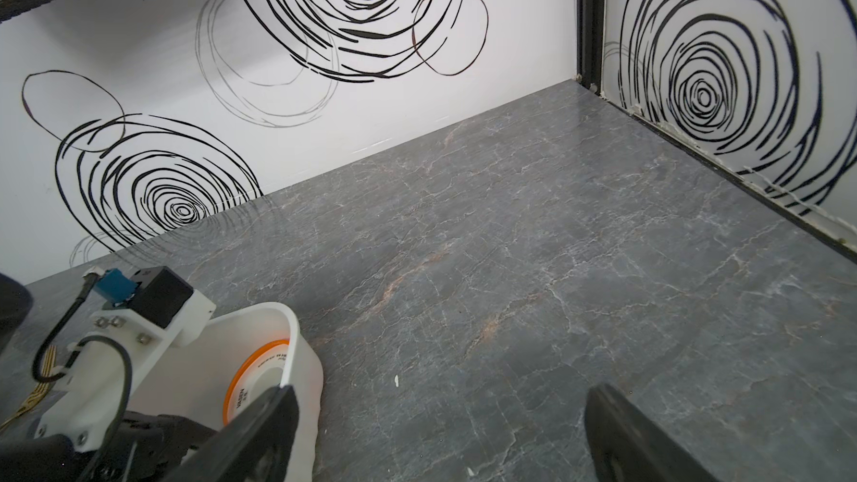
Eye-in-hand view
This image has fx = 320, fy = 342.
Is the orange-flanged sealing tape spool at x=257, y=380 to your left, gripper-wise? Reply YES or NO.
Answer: YES.
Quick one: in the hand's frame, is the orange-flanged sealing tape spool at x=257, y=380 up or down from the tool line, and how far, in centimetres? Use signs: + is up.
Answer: -14
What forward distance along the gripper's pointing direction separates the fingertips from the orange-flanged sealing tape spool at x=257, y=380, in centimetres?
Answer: 12
